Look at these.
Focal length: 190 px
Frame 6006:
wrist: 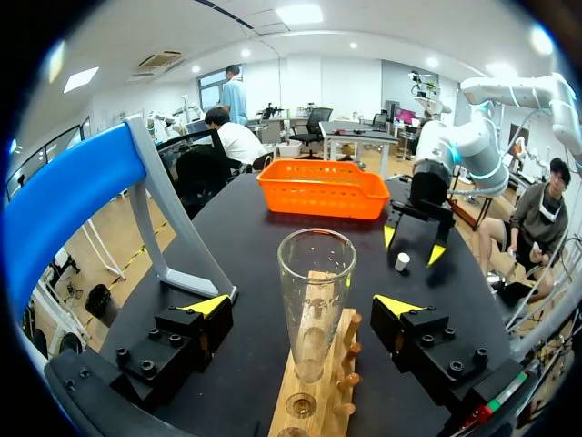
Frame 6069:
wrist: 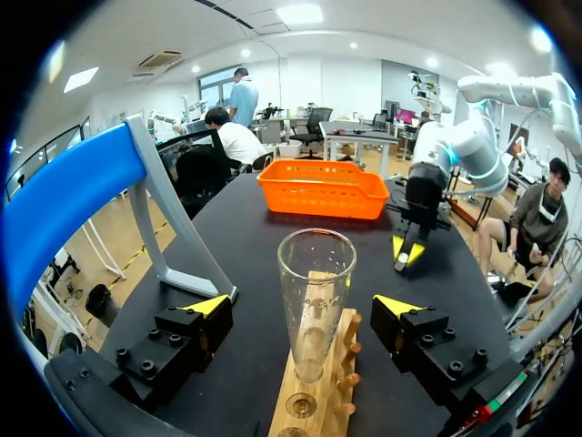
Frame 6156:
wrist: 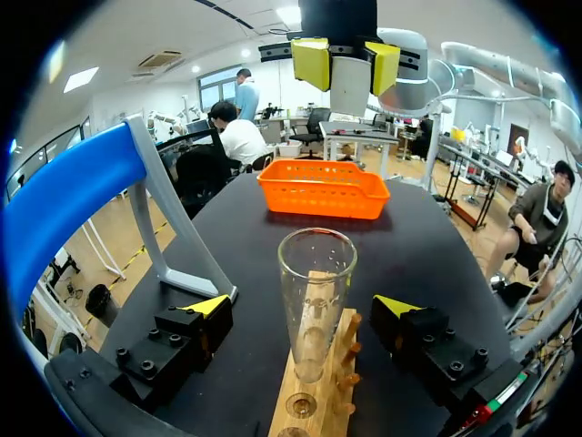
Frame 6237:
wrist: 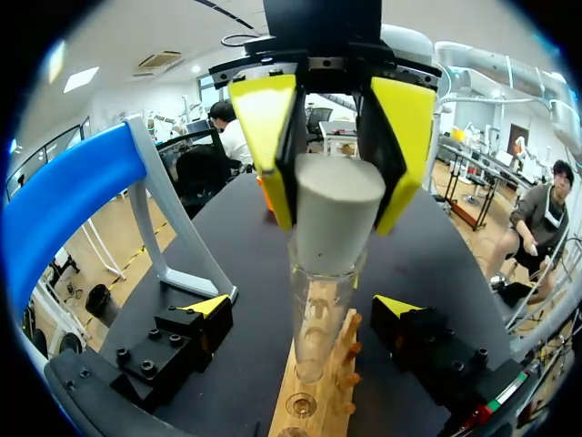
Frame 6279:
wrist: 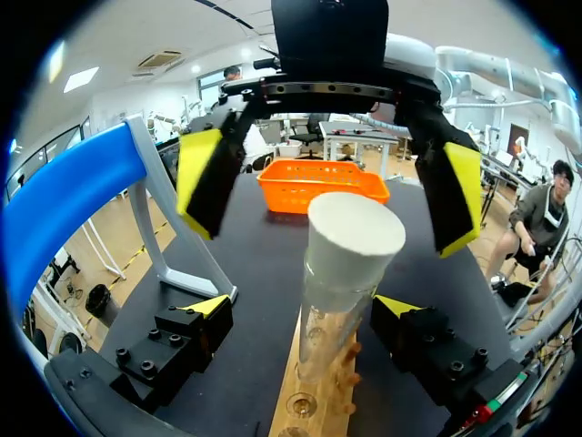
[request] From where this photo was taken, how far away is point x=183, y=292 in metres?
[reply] 0.27
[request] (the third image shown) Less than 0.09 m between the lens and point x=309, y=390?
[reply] no
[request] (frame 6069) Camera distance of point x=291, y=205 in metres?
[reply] 0.43
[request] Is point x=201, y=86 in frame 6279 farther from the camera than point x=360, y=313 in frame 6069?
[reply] yes
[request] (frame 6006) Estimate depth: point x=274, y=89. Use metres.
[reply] 4.12
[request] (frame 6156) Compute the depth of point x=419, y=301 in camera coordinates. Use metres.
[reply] 0.24
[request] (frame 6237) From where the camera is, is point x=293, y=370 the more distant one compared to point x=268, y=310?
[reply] no
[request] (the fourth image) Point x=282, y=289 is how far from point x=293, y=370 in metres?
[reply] 0.13
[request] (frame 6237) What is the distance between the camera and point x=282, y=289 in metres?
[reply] 0.28
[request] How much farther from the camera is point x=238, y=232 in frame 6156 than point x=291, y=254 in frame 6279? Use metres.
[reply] 0.05
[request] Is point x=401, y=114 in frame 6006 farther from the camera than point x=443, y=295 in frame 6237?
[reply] yes
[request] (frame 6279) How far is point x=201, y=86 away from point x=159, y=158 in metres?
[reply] 6.66
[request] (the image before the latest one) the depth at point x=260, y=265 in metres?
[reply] 0.32
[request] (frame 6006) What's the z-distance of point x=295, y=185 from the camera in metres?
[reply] 0.39
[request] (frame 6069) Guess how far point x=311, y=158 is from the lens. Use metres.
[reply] 3.16
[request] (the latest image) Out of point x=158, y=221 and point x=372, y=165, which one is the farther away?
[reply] point x=372, y=165
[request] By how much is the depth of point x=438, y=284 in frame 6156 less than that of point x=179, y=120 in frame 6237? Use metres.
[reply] 1.68
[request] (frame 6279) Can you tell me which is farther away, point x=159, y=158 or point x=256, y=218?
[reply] point x=256, y=218
